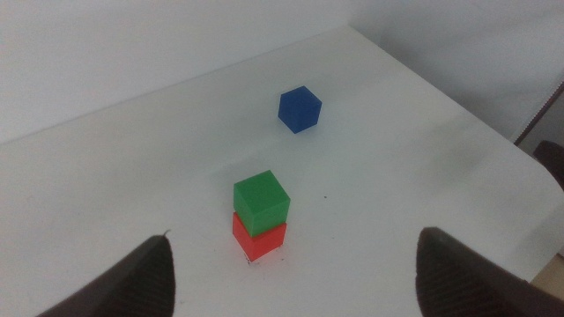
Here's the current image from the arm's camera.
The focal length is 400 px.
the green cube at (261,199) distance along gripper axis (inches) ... 12
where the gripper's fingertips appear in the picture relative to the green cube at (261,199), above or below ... below
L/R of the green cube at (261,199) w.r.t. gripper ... left
